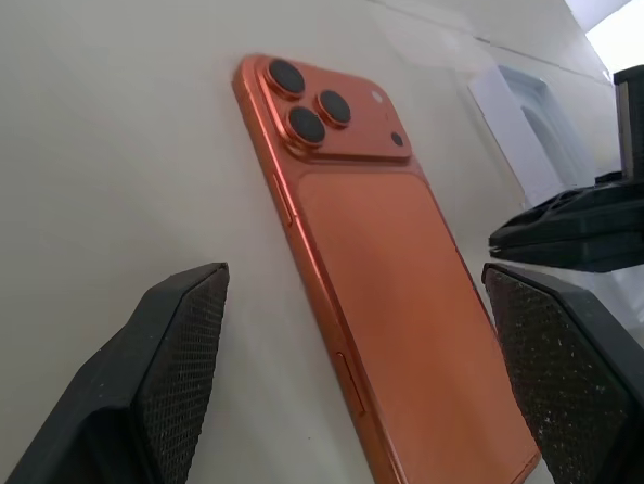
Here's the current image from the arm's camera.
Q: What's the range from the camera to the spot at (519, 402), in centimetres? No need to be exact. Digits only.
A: 9
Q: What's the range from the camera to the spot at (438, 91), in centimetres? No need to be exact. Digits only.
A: 24
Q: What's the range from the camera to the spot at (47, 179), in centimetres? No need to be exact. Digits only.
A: 9
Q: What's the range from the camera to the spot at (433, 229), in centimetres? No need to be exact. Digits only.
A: 16
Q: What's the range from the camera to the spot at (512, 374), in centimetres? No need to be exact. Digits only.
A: 9
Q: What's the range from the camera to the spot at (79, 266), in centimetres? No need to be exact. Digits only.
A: 9
